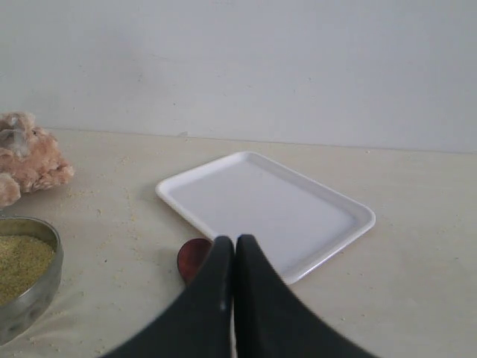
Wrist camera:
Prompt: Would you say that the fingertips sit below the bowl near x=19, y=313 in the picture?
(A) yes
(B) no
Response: B

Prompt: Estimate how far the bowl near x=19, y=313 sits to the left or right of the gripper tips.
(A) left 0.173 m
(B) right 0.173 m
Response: A

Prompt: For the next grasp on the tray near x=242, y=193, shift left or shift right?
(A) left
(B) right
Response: B

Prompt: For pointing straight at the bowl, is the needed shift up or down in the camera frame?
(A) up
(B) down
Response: B

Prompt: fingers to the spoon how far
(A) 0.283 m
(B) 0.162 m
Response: A

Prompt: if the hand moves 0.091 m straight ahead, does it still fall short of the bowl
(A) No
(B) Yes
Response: B

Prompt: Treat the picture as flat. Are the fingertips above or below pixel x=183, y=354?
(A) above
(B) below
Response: A

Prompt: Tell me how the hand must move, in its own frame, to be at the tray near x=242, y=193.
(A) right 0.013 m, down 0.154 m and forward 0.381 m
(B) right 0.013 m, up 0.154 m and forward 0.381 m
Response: A

